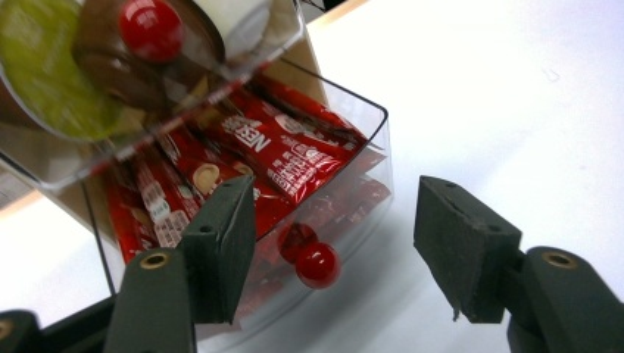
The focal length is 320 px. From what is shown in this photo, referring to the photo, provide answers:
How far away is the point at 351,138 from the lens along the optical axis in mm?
143

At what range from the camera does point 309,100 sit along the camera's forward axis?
6.24 inches

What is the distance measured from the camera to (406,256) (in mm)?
169

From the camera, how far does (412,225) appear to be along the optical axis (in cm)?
18.0

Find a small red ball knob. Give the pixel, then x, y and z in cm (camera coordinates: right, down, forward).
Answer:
(317, 264), at (0.2, 3.1, 11.2)

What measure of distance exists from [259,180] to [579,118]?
19.9 centimetres

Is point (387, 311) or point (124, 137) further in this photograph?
point (387, 311)

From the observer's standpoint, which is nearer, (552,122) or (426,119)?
(552,122)

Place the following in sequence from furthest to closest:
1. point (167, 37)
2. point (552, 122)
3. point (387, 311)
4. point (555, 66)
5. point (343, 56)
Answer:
1. point (343, 56)
2. point (555, 66)
3. point (552, 122)
4. point (387, 311)
5. point (167, 37)

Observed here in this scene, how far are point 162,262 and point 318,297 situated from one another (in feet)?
0.38

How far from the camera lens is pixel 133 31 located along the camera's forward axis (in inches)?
3.47

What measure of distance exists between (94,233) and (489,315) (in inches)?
5.58

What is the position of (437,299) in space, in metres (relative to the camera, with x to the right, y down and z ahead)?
(0.059, 0.058, 0.149)

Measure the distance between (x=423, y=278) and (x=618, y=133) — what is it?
0.14 meters

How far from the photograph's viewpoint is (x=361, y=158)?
0.442 ft

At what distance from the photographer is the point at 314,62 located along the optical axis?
15.6cm

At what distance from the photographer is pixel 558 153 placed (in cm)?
18.3

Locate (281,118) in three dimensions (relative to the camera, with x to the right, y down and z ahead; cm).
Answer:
(-1.5, -2.9, 16.1)
